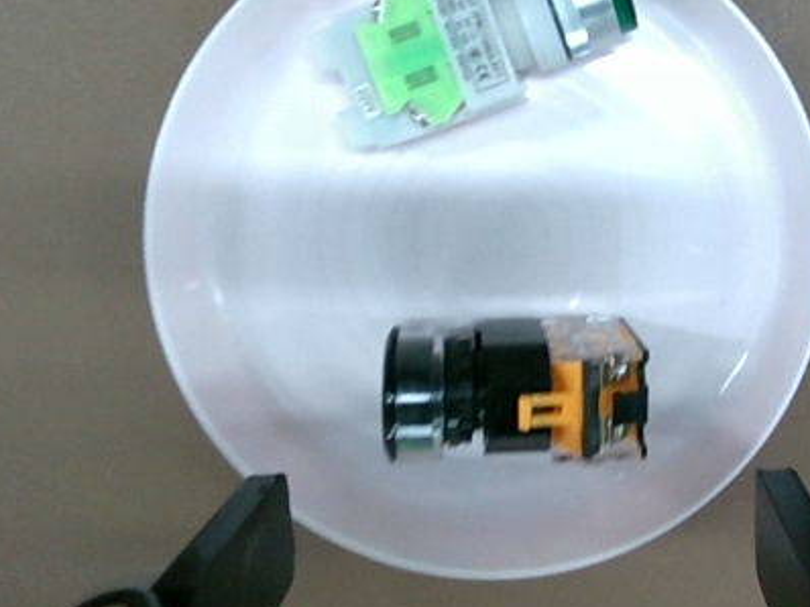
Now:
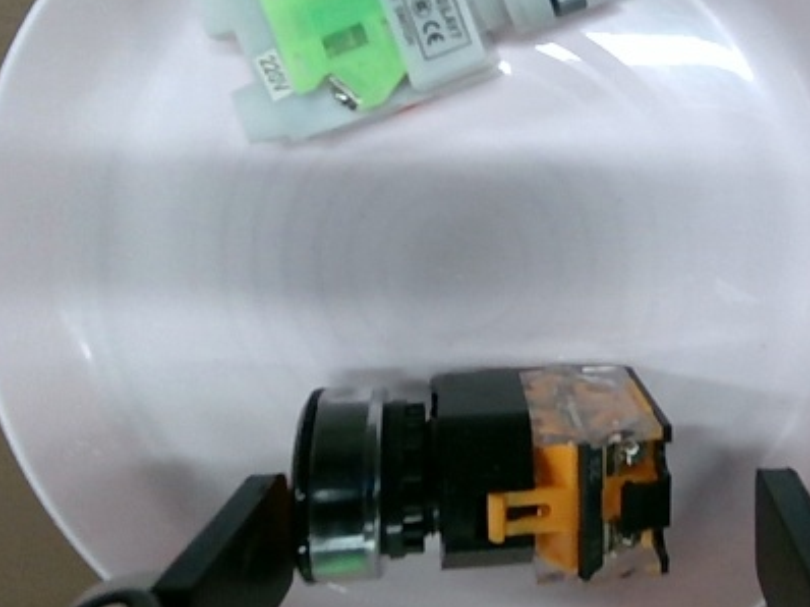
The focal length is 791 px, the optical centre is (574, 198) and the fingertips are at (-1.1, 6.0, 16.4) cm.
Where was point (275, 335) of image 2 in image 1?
[358, 293]
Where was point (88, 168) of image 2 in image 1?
[225, 169]
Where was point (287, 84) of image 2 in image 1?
[376, 107]
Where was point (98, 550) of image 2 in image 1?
[238, 451]
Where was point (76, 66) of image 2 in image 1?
[222, 93]
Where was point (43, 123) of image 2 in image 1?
[198, 135]
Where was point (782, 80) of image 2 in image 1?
[733, 106]
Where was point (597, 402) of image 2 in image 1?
[596, 337]
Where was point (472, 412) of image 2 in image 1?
[507, 342]
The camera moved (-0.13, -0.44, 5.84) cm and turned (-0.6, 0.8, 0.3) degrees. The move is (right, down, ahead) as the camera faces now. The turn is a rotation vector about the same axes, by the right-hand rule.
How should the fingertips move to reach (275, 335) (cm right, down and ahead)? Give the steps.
Match in image 1: (358, 293)
Lens distortion: small
Without the rotation = (358, 293) rotated by (0.6, -0.8, -0.3) degrees = (347, 286)
Parallax in x = 347 - 275 = 72 px
Pixels from centre = 347 - 574 = -227 px
Depth = (focal length * move right - pixels from centre * move ahead) / parallax = (791 * (-0.13) - (-227) * 5.84) / 72 = (-102.83 - (-1325.68)) / 72 = 1222.85 / 72 = 17.0 cm
Right of the camera = (x - centre x) * depth / focal length = (275 - 574) * 17.0 / 791 = -6.4 cm
Down from the camera = (y - centre y) * depth / focal length = (335 - 198) * 17.0 / 791 = 2.9 cm
From the fingertips = (right, down, depth) - fingertips = (-6.4, 2.9, 17.0) - (-1.1, 6.0, 16.4) = (-5.3, -3.1, 0.6) cm
Between the fingers? no
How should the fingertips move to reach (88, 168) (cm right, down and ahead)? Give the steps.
Match in image 1: (225, 169)
Lens distortion: small
Without the rotation = (225, 169) rotated by (0.6, -0.8, -0.3) degrees = (211, 162)
Parallax in x = 211 - 88 = 123 px
Pixels from centre = 211 - 574 = -363 px
Depth = (focal length * move right - pixels from centre * move ahead) / parallax = (791 * (-0.13) - (-363) * 5.84) / 123 = (-102.83 - (-2119.92)) / 123 = 2017.09 / 123 = 16.4 cm
Right of the camera = (x - centre x) * depth / focal length = (88 - 574) * 16.4 / 791 = -10.1 cm
Down from the camera = (y - centre y) * depth / focal length = (168 - 198) * 16.4 / 791 = -0.6 cm
From the fingertips = (right, down, depth) - fingertips = (-10.1, -0.6, 16.4) - (-1.1, 6.0, 16.4) = (-9.0, -6.6, 0.0) cm
Between the fingers? no
